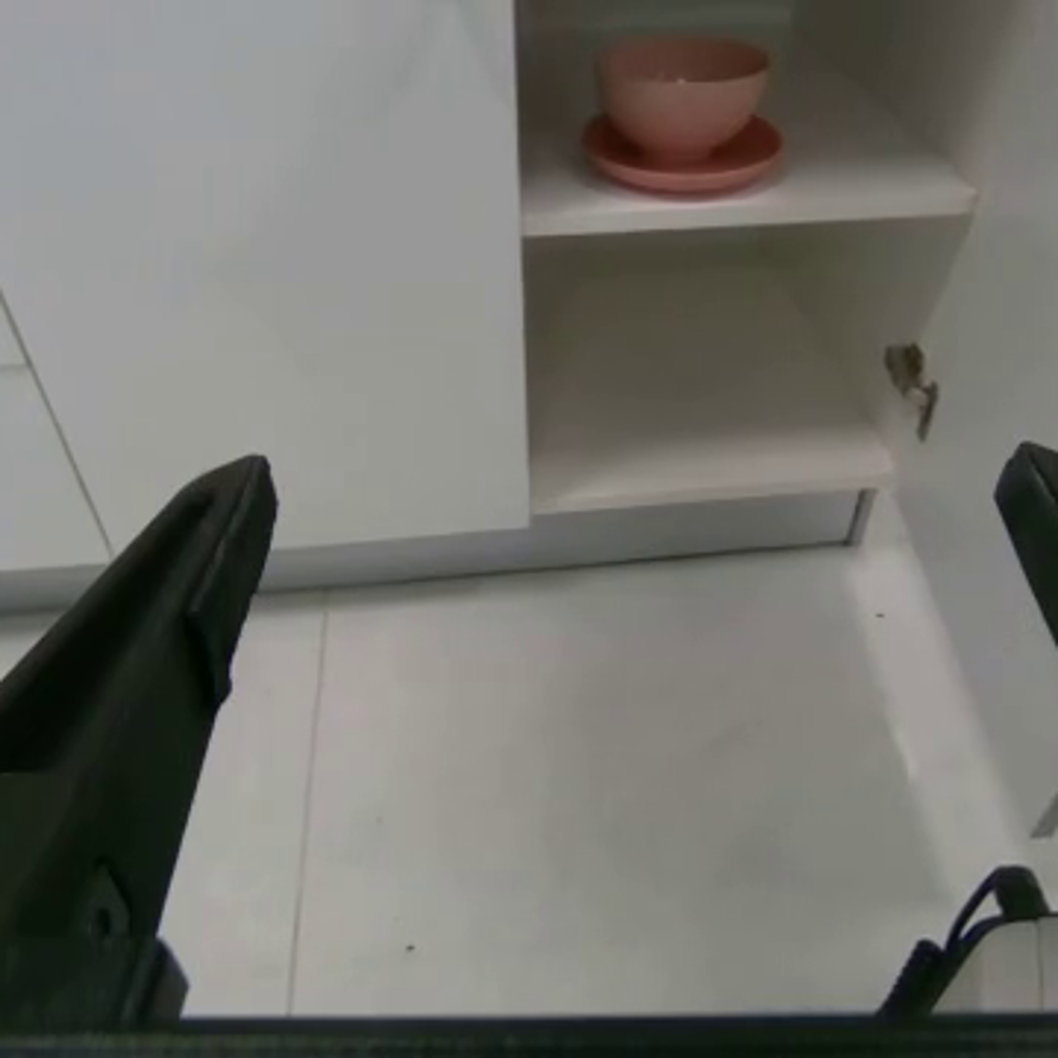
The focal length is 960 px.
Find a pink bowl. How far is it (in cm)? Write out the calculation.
Pixel: (692, 104)
Opposite edges: (603, 99), (759, 99)
Size in the image = 759 - 603 = 156 px
Actual size ≈ 12.4 cm
Depth = focal length · actual size / size in the image = 960 · 12.4 / 156 = 76.3 cm
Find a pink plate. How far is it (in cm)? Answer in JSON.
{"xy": [739, 163], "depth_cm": 77.1}
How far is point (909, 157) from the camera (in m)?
0.81
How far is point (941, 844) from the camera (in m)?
0.79
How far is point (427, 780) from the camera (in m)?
0.83
